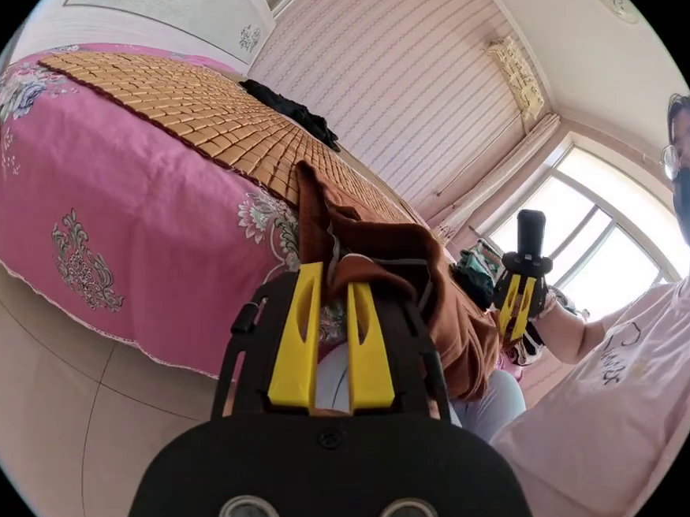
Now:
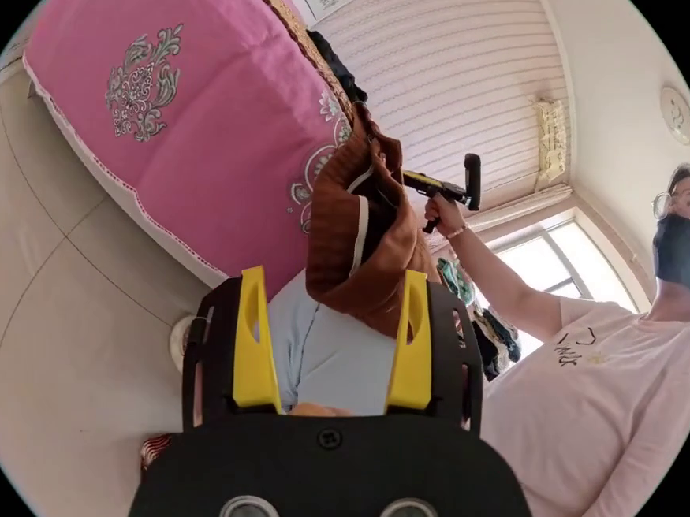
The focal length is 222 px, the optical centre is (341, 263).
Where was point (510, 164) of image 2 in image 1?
[491, 119]
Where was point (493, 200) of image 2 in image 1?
[491, 160]
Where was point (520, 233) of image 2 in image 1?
[531, 181]
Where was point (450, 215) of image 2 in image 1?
moved
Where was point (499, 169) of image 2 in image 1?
[483, 128]
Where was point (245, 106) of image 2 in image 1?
[171, 270]
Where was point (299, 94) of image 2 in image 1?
[212, 233]
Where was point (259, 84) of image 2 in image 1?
[168, 245]
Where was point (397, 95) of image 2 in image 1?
[355, 103]
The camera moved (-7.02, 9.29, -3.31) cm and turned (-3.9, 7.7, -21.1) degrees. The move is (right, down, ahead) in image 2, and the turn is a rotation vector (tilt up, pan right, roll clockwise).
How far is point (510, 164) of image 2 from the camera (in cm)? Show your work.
Match in image 1: (491, 119)
Lens distortion: too large to triangulate
Estimated depth ≈ 191.8 cm
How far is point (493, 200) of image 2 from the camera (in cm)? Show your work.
Match in image 1: (491, 160)
Lens distortion: too large to triangulate
Estimated depth ≈ 224.2 cm
